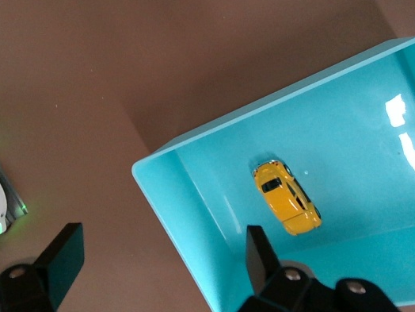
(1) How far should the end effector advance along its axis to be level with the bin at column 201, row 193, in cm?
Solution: 28.2 cm.
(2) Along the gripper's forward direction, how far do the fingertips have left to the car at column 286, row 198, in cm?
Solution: 20.3 cm.
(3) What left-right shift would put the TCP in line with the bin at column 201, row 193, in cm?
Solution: 3.5 cm to the right.
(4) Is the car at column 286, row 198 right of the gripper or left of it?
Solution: Right.
